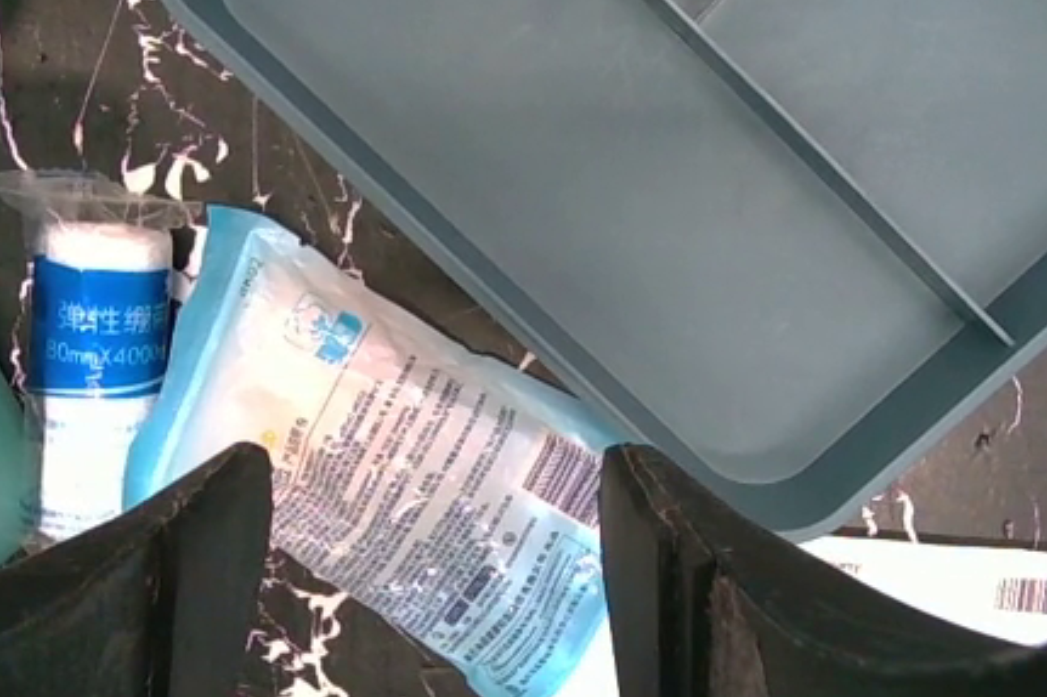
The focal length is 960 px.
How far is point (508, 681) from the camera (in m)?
0.256
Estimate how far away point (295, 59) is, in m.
0.241
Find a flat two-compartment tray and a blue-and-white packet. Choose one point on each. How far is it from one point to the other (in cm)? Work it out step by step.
Flat two-compartment tray: at (678, 127), depth: about 23.6 cm
Blue-and-white packet: at (414, 467), depth: about 24.0 cm
Offset in the image plane: about 10.7 cm
Depth offset = 24.0 - 23.6 = 0.4 cm
Distance = sqrt(offset in the image plane^2 + depth offset^2) = sqrt(10.7^2 + 0.4^2) = 10.7 cm
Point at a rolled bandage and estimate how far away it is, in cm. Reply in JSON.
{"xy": [98, 348], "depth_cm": 23.4}
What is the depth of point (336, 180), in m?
0.249
